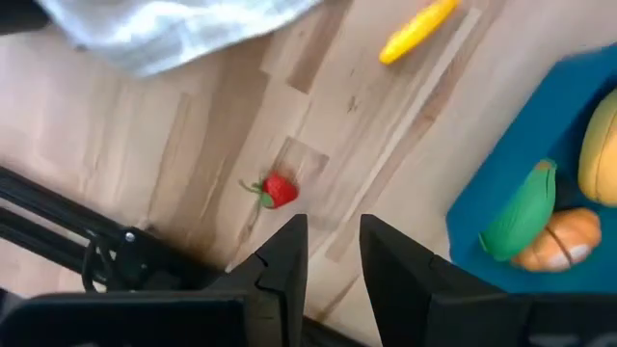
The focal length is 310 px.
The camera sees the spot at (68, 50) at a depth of twenty-eight centimetres.
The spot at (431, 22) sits twenty-two centimetres from the camera.
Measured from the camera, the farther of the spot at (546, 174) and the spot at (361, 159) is the spot at (361, 159).
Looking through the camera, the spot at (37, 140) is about thirty-two centimetres away.
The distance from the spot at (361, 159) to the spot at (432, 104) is seven centimetres.
